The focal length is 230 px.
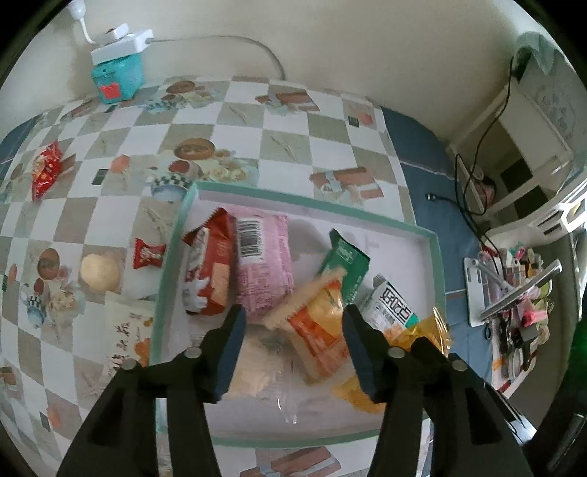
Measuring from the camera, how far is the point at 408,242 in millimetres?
266

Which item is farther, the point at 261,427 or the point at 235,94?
the point at 235,94

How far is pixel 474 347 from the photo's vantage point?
24.8cm

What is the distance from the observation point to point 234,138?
25.9cm

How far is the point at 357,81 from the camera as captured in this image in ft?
1.098

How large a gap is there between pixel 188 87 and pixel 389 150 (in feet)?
1.182

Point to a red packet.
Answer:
(44,173)

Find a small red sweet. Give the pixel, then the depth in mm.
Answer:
(149,253), 175 mm

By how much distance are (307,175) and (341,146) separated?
87mm

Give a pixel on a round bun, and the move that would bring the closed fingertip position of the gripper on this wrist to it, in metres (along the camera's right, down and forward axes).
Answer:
(100,272), offset (-0.170, -0.017, 0.014)

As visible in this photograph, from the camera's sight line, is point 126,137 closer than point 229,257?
No

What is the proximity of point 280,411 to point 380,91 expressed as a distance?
0.546 meters

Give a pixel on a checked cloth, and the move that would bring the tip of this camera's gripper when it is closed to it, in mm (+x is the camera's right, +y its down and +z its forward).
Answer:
[257,121], offset (-50, -219, 147)

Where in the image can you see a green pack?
[347, 264]

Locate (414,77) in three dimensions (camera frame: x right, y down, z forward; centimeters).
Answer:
(24.7, -35.3, 30.1)

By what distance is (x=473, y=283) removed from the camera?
0.282 m

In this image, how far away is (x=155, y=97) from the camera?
0.258m

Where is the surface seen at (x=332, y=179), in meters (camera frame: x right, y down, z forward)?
(0.050, -0.092, 0.270)

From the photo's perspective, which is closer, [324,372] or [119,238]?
[324,372]

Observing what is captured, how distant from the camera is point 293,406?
0.571 ft

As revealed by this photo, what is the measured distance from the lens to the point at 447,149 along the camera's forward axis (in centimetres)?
43.7

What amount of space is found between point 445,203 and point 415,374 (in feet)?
1.209

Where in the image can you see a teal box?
[117,75]
